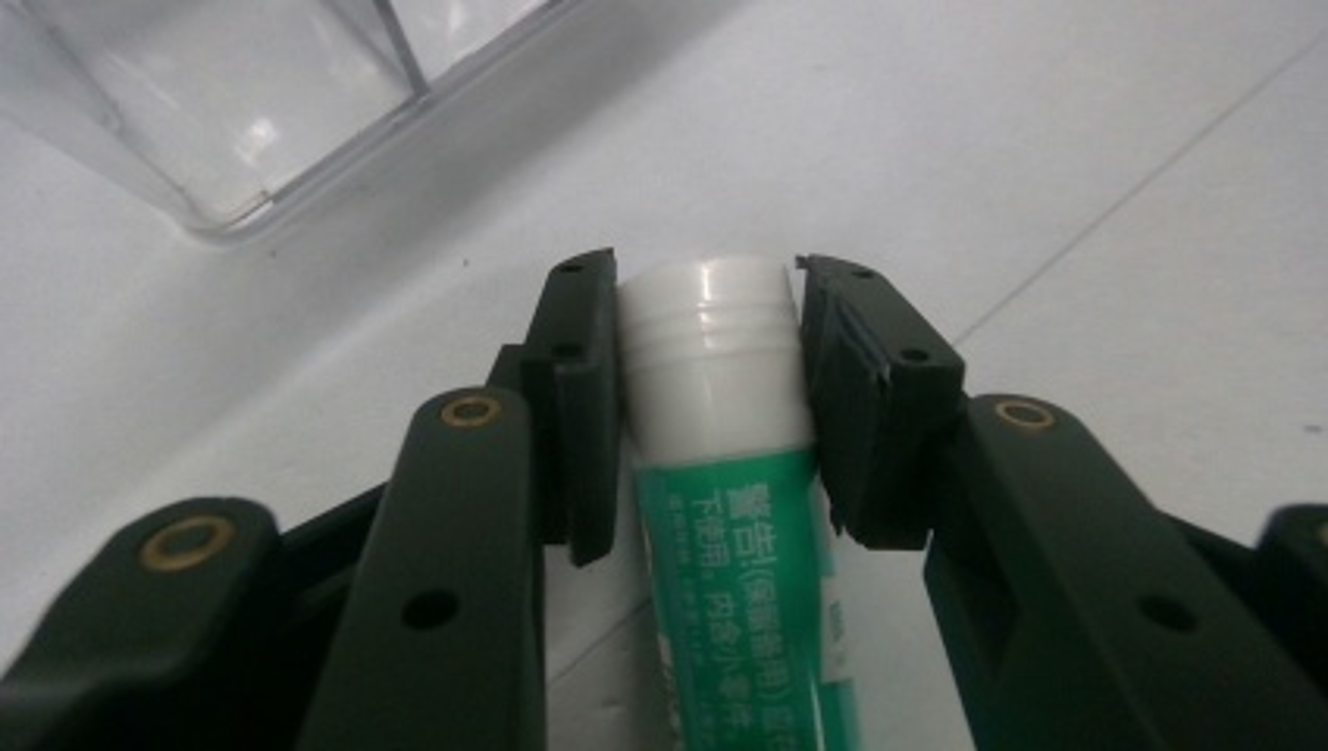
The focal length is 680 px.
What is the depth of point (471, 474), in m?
0.066
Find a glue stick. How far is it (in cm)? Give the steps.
Location: (750, 618)
Opposite edges: (642, 525), (815, 499)
Span in pixels = sqrt((815 - 642)^2 + (525 - 499)^2) = 175 px
Real span ≈ 2.3 cm
Distance = focal length * real span / span in pixels = 680 * 2.3 / 175 = 8.9 cm
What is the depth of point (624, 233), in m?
0.118
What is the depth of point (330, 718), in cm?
4.4
